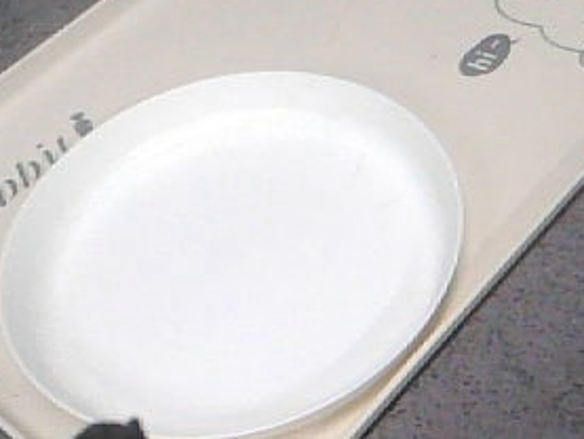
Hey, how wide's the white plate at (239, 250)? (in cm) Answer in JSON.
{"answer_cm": 18}

